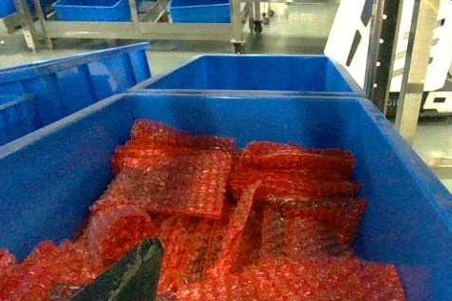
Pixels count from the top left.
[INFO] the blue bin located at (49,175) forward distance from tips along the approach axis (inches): 9
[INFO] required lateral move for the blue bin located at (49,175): left
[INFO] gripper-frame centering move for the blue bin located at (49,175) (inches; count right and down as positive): [-9, 5]
